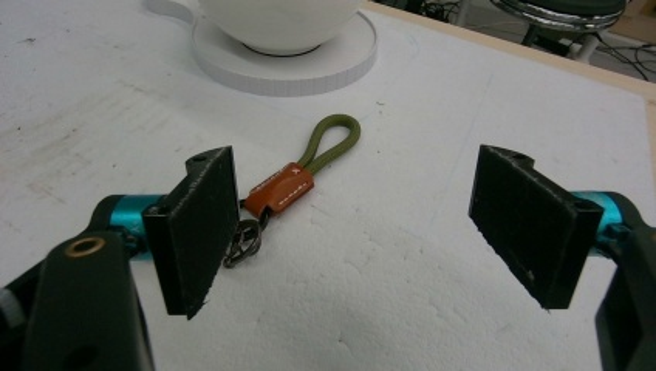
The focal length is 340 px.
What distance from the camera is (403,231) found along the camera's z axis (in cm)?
18.7

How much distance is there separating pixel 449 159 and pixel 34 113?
286 mm

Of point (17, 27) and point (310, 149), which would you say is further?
point (17, 27)

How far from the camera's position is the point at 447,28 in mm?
371

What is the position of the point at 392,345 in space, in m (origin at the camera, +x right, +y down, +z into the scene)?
(0.029, 0.070, 0.146)

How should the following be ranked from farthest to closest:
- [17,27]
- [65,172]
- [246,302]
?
[17,27] > [65,172] > [246,302]

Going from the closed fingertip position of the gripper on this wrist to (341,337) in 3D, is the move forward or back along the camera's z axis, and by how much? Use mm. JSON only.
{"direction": "forward", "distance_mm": 36}

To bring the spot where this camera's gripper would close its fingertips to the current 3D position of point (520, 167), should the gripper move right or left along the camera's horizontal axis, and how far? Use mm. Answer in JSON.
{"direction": "right", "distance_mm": 44}

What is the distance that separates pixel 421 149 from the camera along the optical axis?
9.06 inches

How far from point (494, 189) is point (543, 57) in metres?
0.318

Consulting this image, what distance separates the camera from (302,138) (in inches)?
9.05

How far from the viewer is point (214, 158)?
0.098 m

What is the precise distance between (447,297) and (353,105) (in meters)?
0.156

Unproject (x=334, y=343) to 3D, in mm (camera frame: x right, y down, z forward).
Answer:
(4, 69, 146)

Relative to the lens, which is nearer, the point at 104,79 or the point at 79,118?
the point at 79,118

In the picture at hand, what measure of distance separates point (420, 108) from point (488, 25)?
172.7 centimetres

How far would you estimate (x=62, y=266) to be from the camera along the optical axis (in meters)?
0.062

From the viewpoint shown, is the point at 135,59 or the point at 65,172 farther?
the point at 135,59

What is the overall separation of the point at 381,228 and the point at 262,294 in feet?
0.239

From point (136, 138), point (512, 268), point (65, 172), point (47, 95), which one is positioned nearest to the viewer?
point (512, 268)

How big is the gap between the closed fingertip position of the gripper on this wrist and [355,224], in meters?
0.077

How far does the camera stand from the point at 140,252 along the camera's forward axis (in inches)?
3.13

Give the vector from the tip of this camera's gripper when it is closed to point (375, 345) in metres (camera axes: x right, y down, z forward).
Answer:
(0.012, 0.061, 0.034)

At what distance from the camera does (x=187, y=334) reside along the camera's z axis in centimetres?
14.5

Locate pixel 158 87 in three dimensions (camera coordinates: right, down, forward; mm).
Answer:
(-130, -77, 258)

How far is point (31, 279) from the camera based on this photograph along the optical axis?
6.8 centimetres

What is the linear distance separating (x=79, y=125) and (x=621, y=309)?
0.929ft
